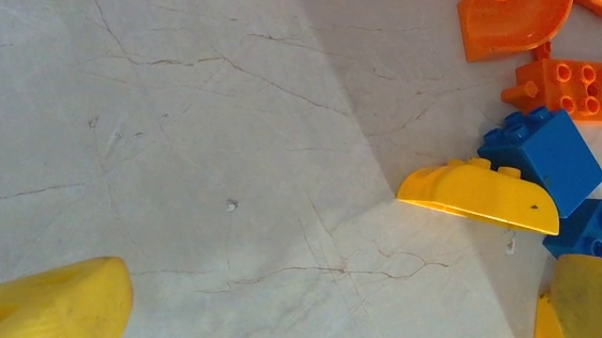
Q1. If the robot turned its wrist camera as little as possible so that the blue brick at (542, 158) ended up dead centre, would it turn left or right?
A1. right

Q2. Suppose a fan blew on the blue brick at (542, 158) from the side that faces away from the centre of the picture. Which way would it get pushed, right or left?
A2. left

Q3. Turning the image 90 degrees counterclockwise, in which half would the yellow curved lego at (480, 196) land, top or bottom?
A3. top

